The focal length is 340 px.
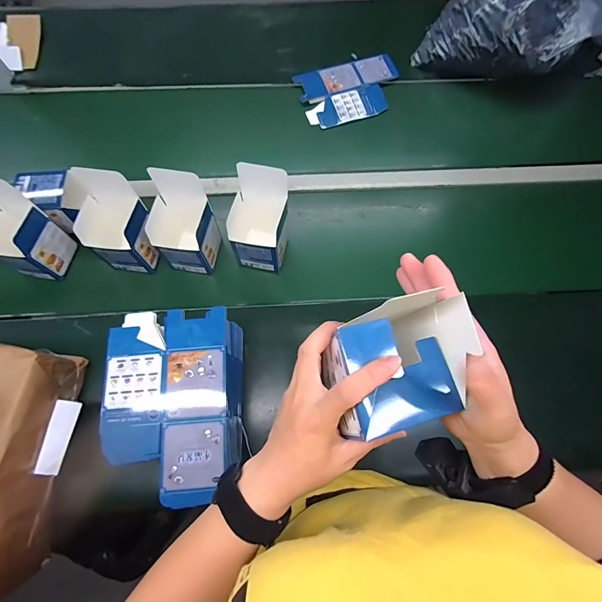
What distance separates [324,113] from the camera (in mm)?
748

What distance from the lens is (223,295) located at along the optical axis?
65.4 centimetres

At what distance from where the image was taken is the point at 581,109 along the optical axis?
0.779 metres

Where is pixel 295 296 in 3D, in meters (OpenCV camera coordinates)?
(-0.011, -0.008, 0.675)

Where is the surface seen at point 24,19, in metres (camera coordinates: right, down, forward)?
(-0.645, -0.657, 0.784)

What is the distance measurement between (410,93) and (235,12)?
0.481m

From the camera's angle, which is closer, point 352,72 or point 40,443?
point 40,443

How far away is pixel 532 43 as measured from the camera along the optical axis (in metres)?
0.669

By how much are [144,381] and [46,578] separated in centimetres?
109.9

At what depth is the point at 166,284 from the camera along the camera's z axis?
2.120ft

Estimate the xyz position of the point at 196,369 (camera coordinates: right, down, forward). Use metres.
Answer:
(-0.137, 0.090, 0.439)

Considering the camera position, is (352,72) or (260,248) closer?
(260,248)

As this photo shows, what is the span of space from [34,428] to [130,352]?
18.4cm

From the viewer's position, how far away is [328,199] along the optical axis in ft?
2.286

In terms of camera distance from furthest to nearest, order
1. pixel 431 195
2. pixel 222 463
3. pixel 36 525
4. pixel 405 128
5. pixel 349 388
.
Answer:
pixel 405 128 > pixel 431 195 > pixel 36 525 > pixel 222 463 > pixel 349 388

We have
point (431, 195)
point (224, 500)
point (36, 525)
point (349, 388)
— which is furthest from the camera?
point (431, 195)

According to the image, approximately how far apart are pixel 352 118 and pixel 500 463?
0.725 meters

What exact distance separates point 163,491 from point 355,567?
284 millimetres

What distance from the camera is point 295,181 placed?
709 mm

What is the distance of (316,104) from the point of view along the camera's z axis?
2.464ft

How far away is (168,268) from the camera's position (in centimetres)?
64.0

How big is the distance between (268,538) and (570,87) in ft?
3.492

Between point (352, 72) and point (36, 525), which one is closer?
point (36, 525)
